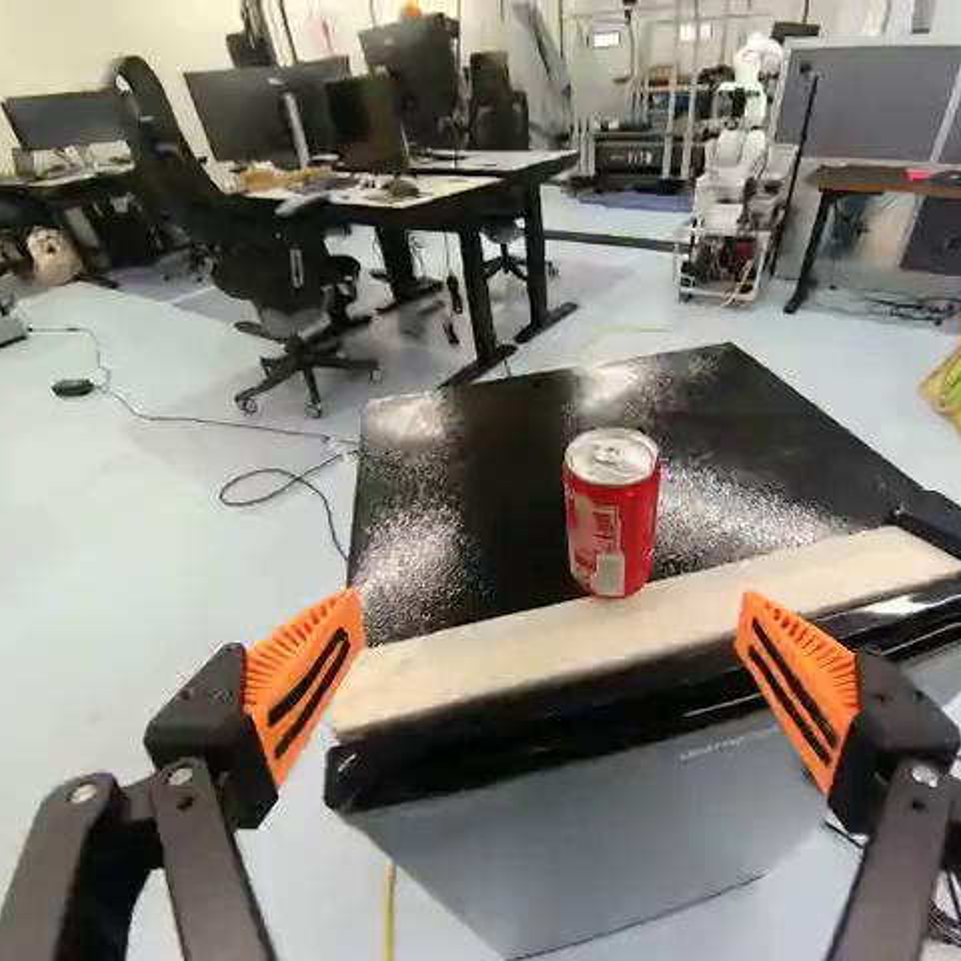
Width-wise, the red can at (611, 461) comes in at 2.0 in.
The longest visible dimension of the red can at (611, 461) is 4.3 in.
